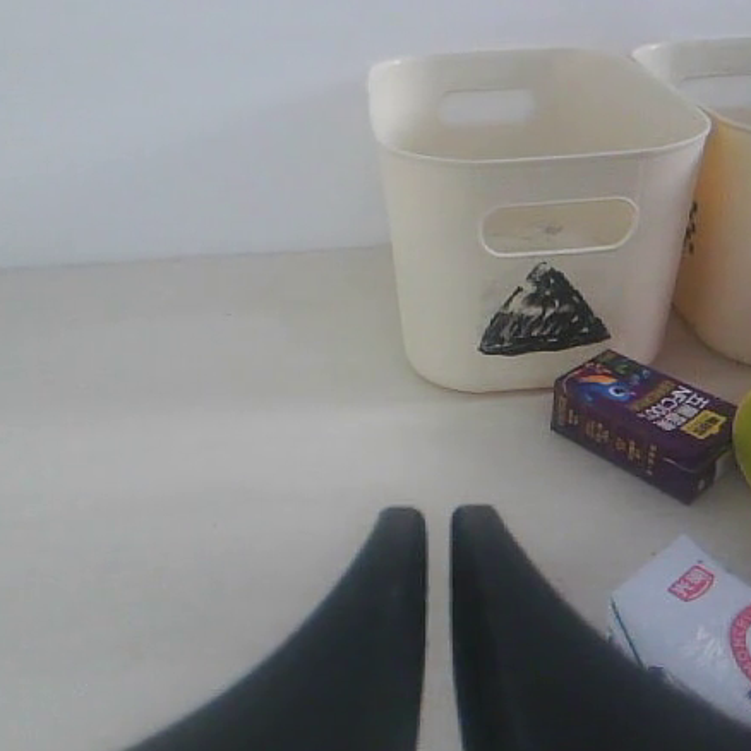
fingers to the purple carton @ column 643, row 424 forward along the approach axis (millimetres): 266
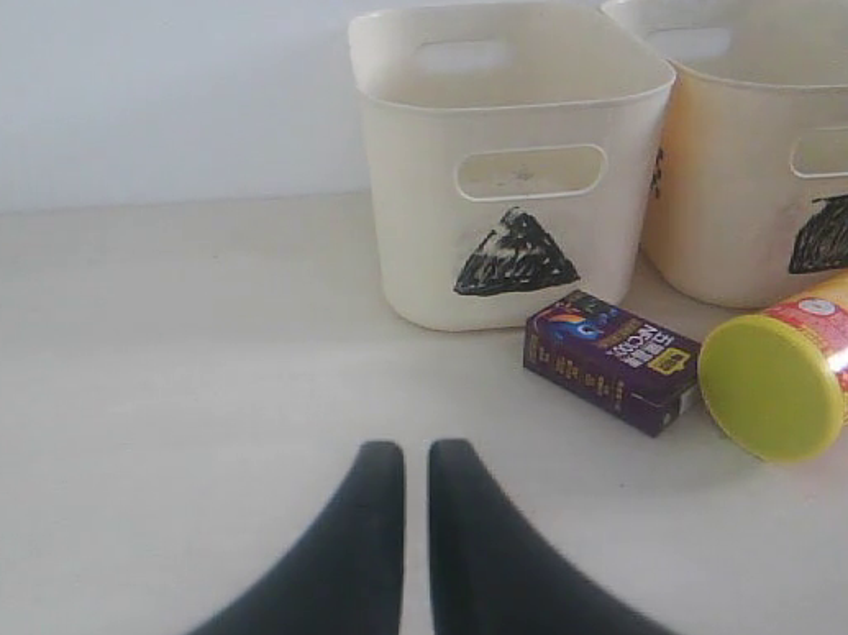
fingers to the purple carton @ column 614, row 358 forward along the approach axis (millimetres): 267
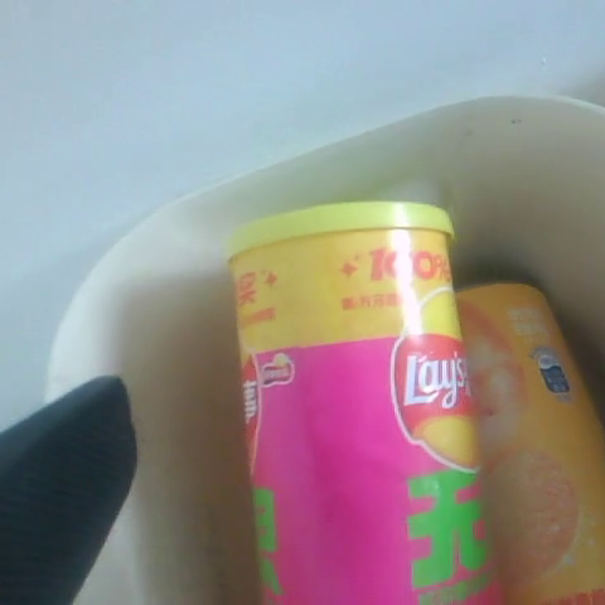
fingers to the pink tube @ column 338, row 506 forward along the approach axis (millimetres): 21
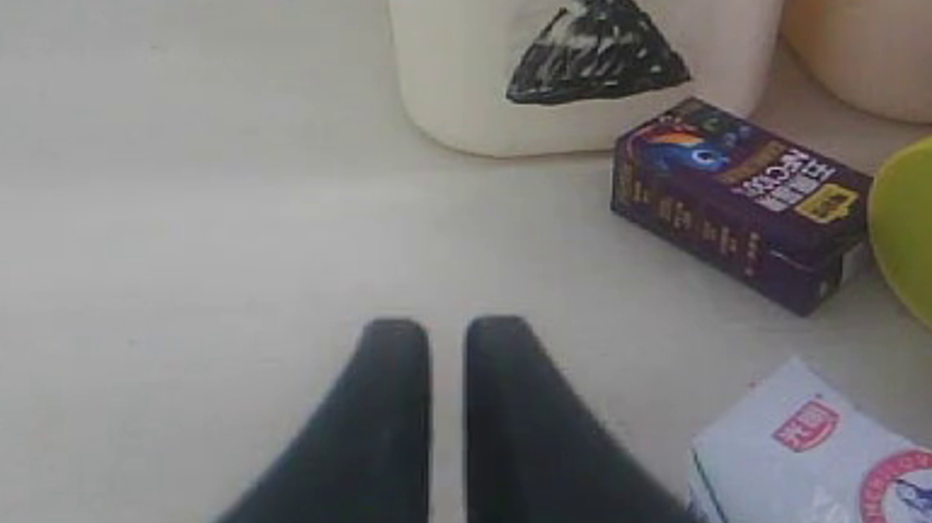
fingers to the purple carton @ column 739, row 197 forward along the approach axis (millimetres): 268
